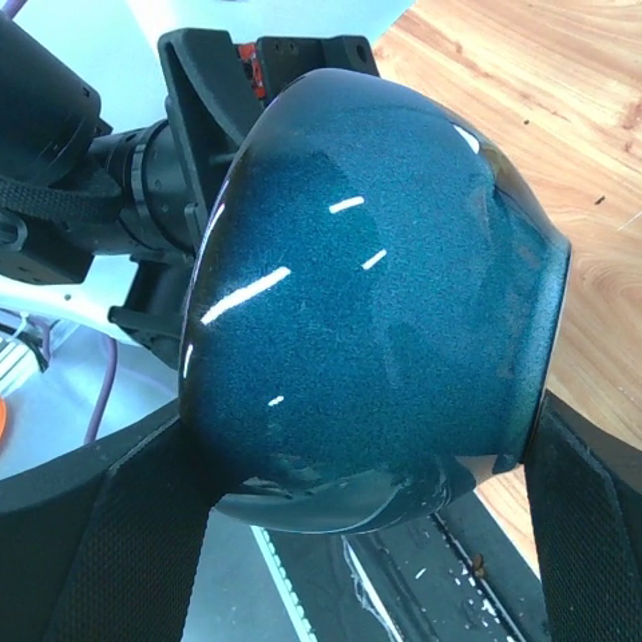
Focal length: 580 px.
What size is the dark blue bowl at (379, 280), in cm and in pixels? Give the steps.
True size ≈ 9.7 cm
Opposite edges: (321, 531), (423, 98)
Size in pixels = √((423 - 321)² + (531 - 98)²) = 445 px
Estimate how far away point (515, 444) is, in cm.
12.2
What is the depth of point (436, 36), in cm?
60.0
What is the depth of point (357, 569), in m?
0.404
